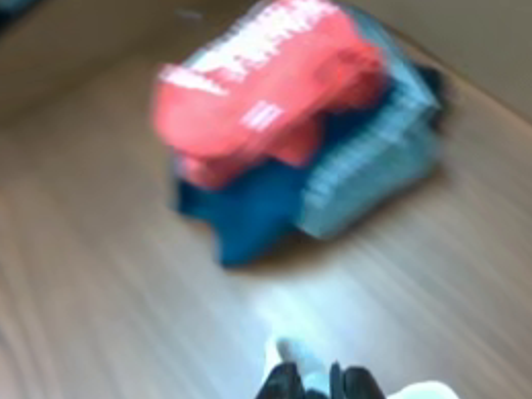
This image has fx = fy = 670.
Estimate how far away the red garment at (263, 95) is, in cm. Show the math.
Actual span ≈ 22.9 cm
Endpoints: (178, 153), (358, 32)
Span in the image = √((358 - 178)² + (153 - 32)²) = 217 px
Distance from the camera = focal length · actual span / span in the image = 670 · 22.9 / 217 = 70.7 cm
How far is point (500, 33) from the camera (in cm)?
72.8
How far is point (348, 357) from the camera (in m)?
0.626
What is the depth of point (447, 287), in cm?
65.5
